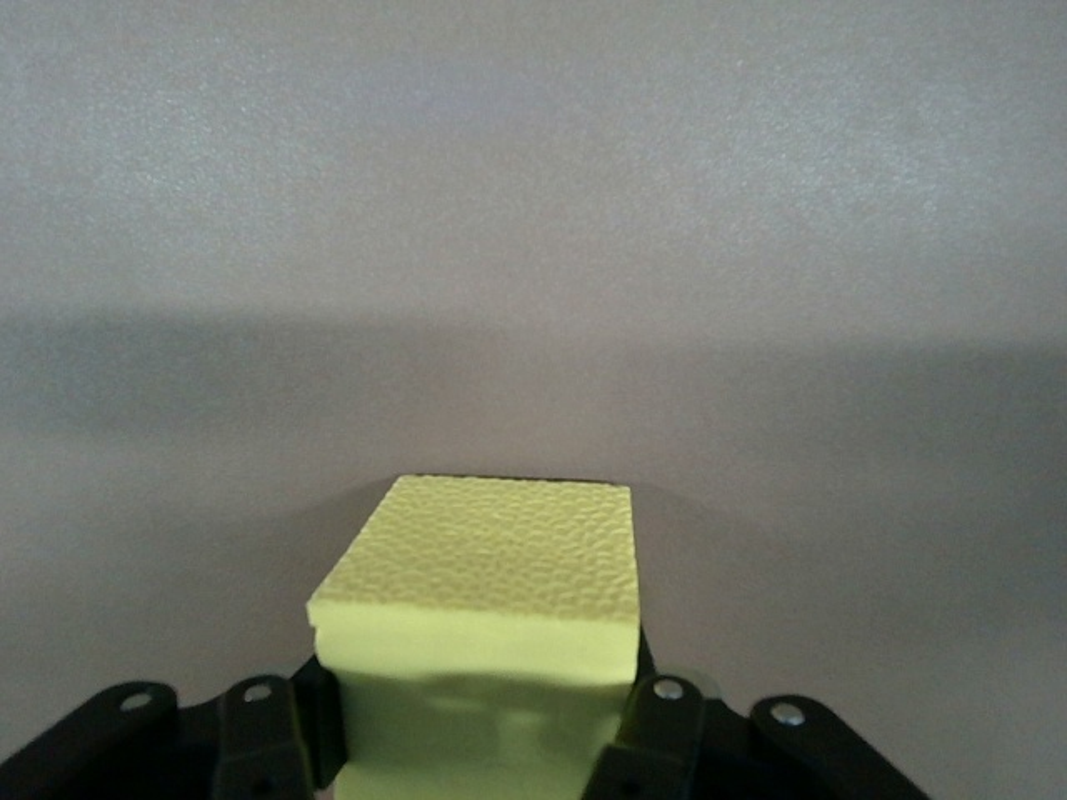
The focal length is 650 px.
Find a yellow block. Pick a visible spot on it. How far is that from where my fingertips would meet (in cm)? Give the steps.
Where the fingertips would meet: at (498, 651), depth ≈ 16.4 cm
Yellow block: at (475, 620), depth ≈ 11.4 cm
Forward = object depth − fingertip depth = 11.4 − 16.4 = -5.0 cm
Right of the fingertips ≈ -0.1 cm
Down from the fingertips ≈ -2.5 cm
Total distance = √(forward² + right² + down²) = √((-5.0)² + (-0.1)² + (-2.5)²) = 5.6 cm
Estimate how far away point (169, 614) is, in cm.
17.8
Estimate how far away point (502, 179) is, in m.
0.153
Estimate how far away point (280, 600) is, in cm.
17.7
